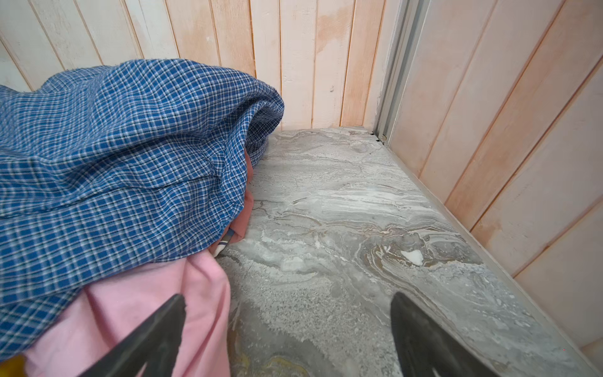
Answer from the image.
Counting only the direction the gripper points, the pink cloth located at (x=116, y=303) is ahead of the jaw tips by 3.0cm.
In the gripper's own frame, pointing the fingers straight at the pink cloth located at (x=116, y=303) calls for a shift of 11.1cm left and 3.9cm down.
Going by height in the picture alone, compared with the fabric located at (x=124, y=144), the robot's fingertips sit lower.
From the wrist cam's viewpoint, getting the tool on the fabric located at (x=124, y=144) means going up.
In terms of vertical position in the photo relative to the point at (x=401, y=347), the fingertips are further up.
